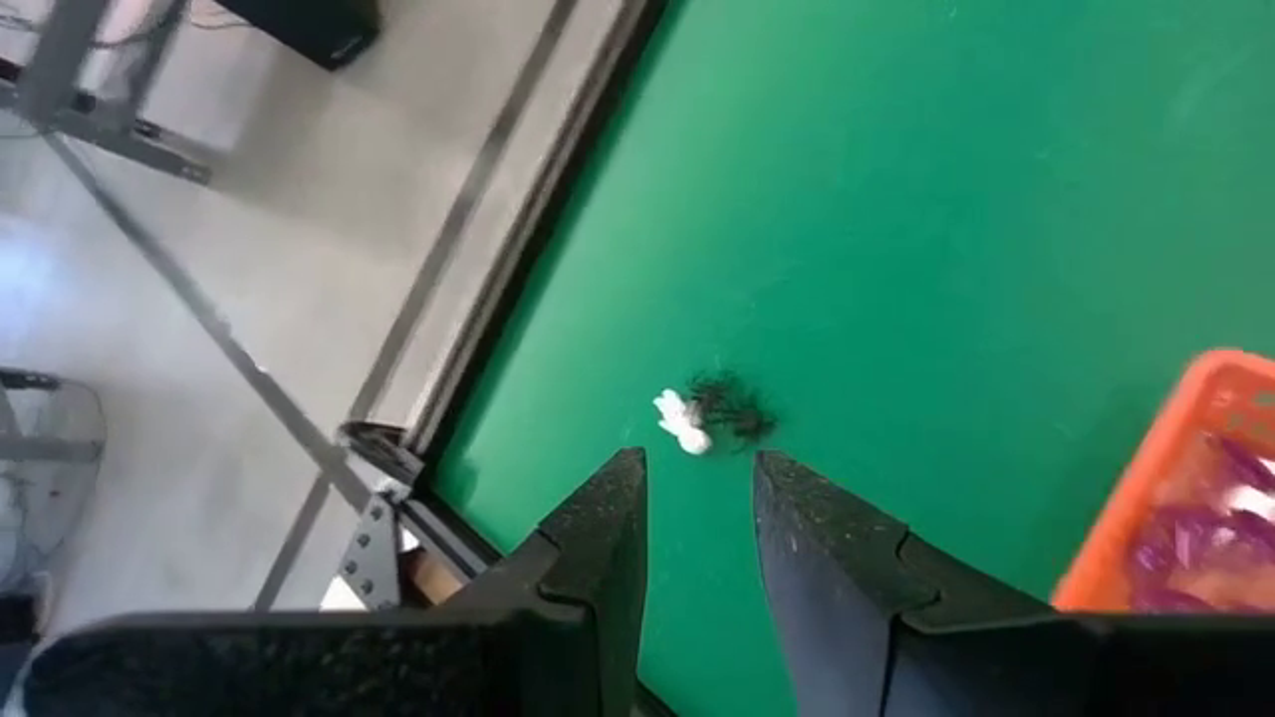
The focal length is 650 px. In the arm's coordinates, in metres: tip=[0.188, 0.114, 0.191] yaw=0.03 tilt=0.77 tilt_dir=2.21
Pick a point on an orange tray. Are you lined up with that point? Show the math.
Orange tray: pixel (1220, 405)
Where the gripper would land if it went straight down: (892, 513)
Offset right in the image ≈ 0.109 m
Offset up in the image ≈ 0.031 m
Image right, in the arm's axes = (cos(yaw), sin(yaw)) = (cos(0.03), sin(0.03)) = (1.000, 0.030)
Image up, in the arm's axes = (-sin(yaw), cos(yaw)) = (-0.030, 1.000)
Move = offset right × image right + offset up × image up = 0.109 × (1.000, 0.030) + 0.031 × (-0.030, 1.000) = (0.108, 0.034) m
Goal = tip + move = (0.188, 0.114) + (0.108, 0.034) = (0.296, 0.148) m
Length of the move = √(0.108² + 0.034²) = 0.113 m
Lined up (within 0.02 m)? 0.113 ≥ 0.02, so no
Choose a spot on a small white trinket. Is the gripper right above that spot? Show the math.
Small white trinket: pixel (680, 415)
Where the gripper would land if it went straight down: (892, 513)
Offset right in the image ≈ -0.095 m
Offset up in the image ≈ 0.050 m
Image right, in the arm's axes = (cos(yaw), sin(yaw)) = (cos(0.03), sin(0.03)) = (1.000, 0.030)
Image up, in the arm's axes = (-sin(yaw), cos(yaw)) = (-0.030, 1.000)
Move = offset right × image right + offset up × image up = -0.095 × (1.000, 0.030) + 0.050 × (-0.030, 1.000) = (-0.097, 0.047) m
Goal = tip + move = (0.188, 0.114) + (-0.097, 0.047) = (0.091, 0.161) m
Length of the move = √((-0.097)² + 0.047²) = 0.108 m
Lined up (within 0.02 m)? 0.108 ≥ 0.02, so no
